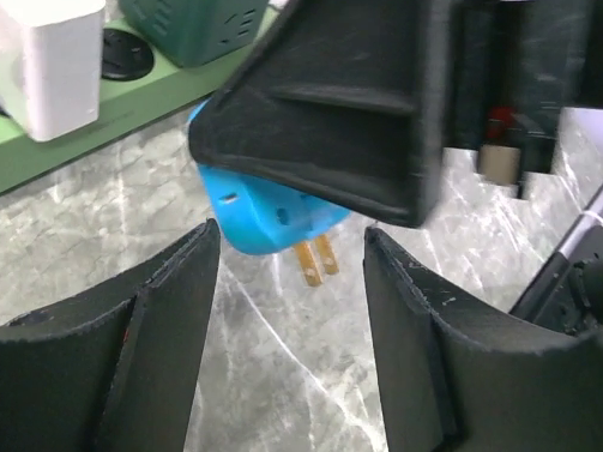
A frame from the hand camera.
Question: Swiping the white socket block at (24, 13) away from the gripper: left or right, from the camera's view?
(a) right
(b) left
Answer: (b) left

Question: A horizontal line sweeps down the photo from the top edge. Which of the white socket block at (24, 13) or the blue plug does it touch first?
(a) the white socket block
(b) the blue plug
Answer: (a) the white socket block

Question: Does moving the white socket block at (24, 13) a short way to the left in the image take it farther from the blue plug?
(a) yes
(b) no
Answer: (a) yes

